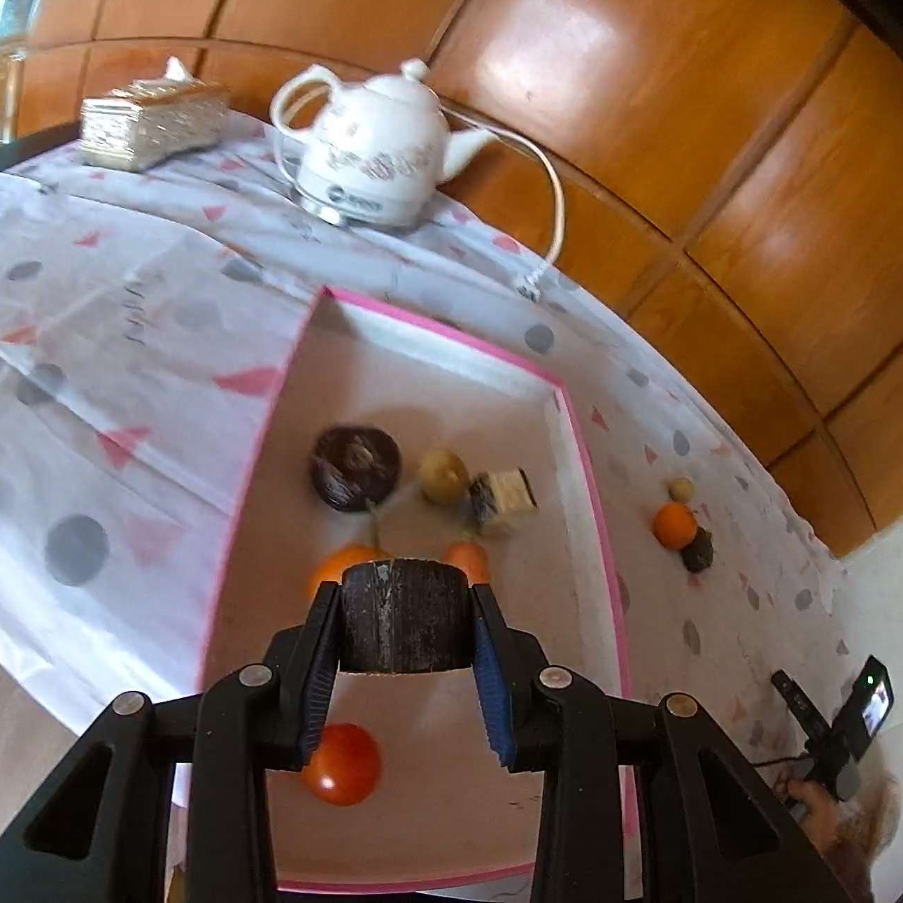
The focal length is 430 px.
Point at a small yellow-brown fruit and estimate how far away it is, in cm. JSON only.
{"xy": [443, 475], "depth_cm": 20.9}
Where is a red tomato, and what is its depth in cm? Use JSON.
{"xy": [342, 764], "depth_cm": 11.8}
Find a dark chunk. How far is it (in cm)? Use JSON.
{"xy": [405, 613], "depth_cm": 9.4}
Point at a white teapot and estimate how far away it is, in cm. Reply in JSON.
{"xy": [372, 166], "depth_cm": 32.6}
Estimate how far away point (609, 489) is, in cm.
30.9
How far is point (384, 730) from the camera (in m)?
0.151
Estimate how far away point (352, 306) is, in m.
0.258
